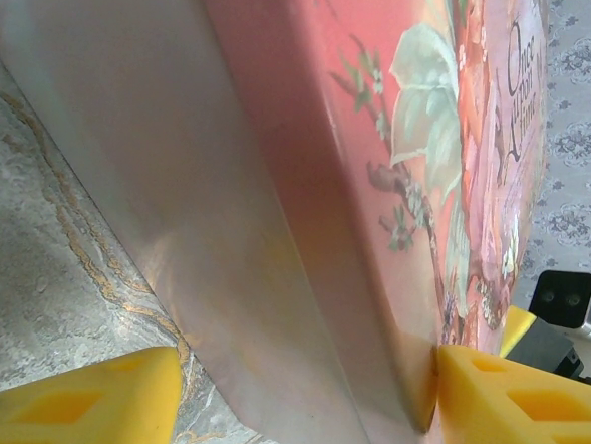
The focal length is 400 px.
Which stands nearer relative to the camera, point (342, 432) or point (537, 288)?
point (342, 432)

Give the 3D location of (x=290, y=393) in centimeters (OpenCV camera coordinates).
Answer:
(-0.1, 4.8, 11.0)

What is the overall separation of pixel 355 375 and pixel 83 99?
80mm

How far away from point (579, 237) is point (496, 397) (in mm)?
622

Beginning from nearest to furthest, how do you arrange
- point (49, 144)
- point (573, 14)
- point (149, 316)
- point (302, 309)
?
point (302, 309) < point (49, 144) < point (149, 316) < point (573, 14)

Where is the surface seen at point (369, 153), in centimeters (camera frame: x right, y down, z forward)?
(1.1, -1.0, 6.0)

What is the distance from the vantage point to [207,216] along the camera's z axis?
80 millimetres

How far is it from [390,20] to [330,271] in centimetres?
4.2

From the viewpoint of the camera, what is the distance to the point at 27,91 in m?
0.092

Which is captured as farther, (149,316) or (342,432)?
(149,316)

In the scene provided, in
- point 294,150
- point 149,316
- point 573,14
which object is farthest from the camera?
point 573,14

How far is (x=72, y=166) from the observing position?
0.102 meters

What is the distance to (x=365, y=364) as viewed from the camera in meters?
0.077

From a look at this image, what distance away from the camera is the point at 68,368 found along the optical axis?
0.108 meters

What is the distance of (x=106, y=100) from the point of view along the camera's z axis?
76 mm

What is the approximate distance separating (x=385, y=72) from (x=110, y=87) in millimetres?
50

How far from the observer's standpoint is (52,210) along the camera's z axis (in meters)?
0.101

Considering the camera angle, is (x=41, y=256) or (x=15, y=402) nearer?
(x=15, y=402)

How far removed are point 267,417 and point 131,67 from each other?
118 mm

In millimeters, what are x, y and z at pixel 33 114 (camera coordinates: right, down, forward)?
(-64, -26, 96)

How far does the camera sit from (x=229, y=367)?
0.418 ft

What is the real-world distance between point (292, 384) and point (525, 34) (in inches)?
6.54

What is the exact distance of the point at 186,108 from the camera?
0.065 metres
